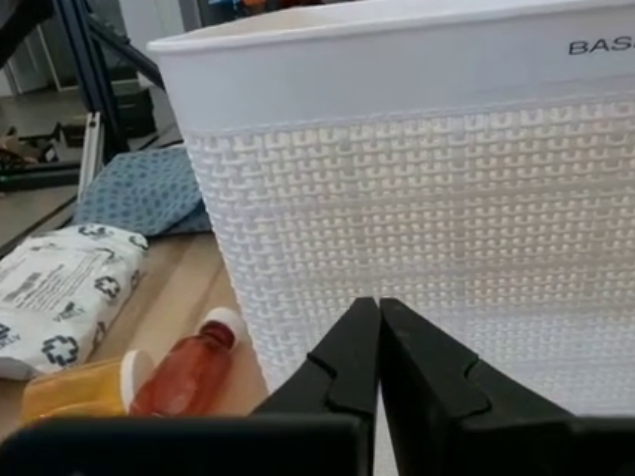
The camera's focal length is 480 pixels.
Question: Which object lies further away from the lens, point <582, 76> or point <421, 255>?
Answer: Point <421, 255>

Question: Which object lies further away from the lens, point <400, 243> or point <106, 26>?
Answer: Point <106, 26>

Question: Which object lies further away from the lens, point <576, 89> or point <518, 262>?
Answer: Point <518, 262>

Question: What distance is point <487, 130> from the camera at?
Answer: Roughly 0.123 metres

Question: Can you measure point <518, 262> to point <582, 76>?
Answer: Roughly 0.055 metres

